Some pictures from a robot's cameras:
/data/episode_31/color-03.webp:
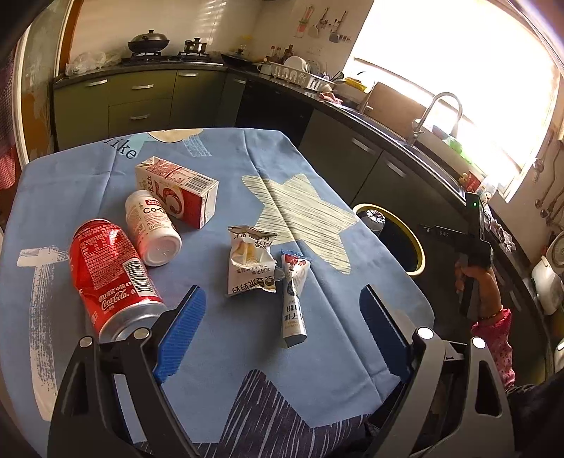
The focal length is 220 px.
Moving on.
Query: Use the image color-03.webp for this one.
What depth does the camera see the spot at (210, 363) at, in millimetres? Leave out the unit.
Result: 158
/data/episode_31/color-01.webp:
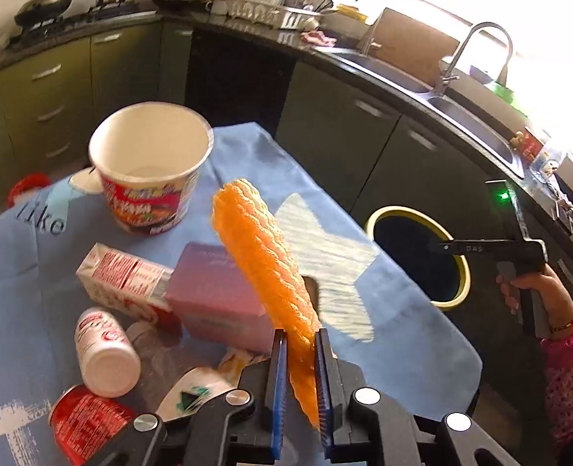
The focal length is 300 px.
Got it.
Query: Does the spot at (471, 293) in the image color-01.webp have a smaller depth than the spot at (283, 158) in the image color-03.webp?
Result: no
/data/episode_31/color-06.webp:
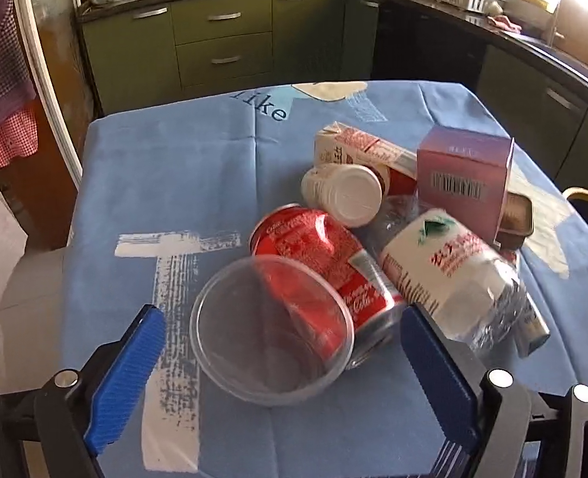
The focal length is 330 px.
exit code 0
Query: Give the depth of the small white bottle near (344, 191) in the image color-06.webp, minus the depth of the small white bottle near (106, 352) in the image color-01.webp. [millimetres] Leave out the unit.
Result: 78
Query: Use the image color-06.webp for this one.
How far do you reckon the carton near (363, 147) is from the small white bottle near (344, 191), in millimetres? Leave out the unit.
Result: 87
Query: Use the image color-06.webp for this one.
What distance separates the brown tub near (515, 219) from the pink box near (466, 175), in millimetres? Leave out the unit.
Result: 97
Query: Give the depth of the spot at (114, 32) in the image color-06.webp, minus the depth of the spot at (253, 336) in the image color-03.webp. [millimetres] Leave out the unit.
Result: 886
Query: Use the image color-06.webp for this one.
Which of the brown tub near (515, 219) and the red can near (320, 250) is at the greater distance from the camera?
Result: brown tub
